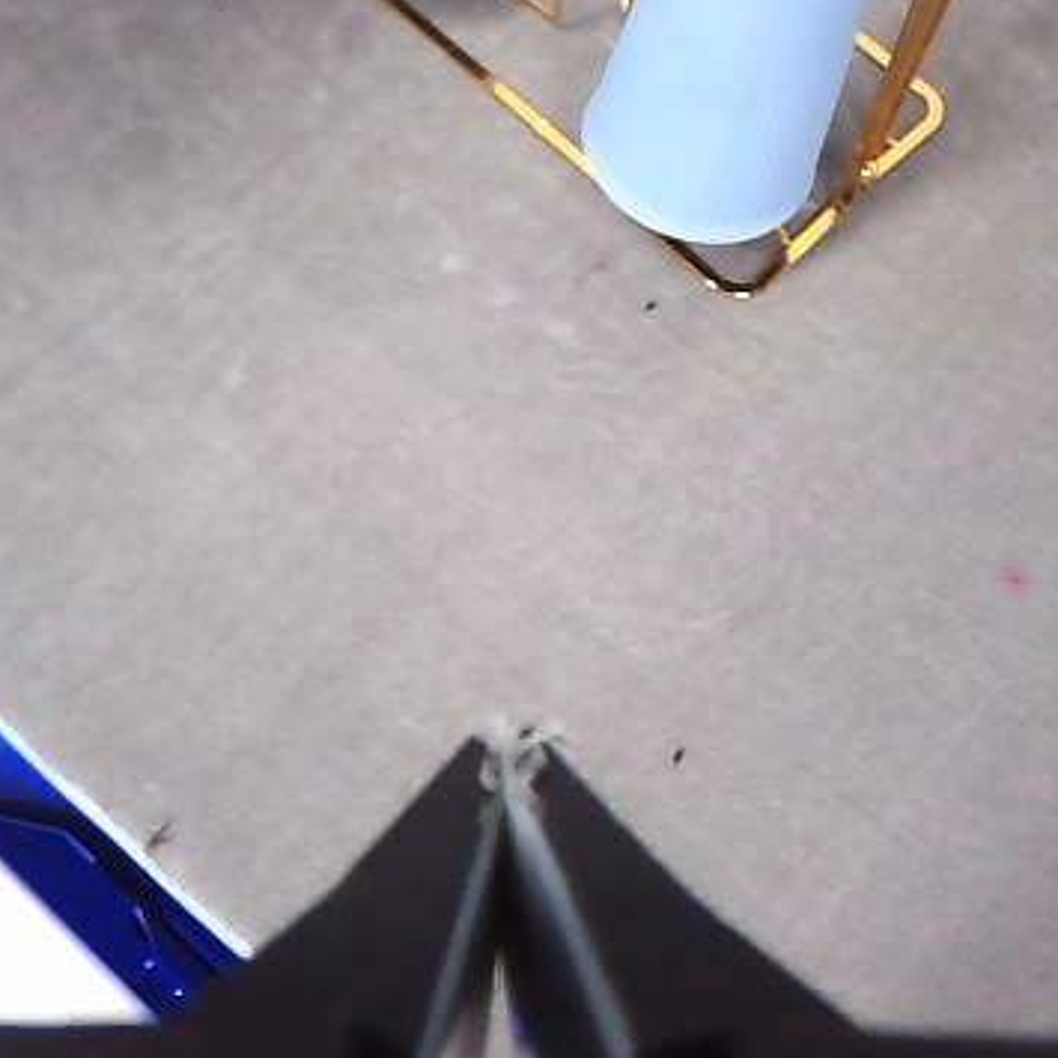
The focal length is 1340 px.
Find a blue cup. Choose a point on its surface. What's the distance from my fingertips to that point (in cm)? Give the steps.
Where the fingertips would meet: pixel (517, 767), depth ≈ 13.4 cm
Blue cup: pixel (710, 111), depth ≈ 40.2 cm
Forward = object depth - fingertip depth = 40.2 - 13.4 = 26.8 cm
Right of the fingertips ≈ 5.8 cm
Down from the fingertips ≈ -14.5 cm
Distance = √(forward² + right² + down²) = √(26.8² + 5.8² + (-14.5)²) = 31.0 cm
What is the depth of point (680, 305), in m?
0.489
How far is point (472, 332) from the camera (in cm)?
47.9
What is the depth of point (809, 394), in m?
0.478
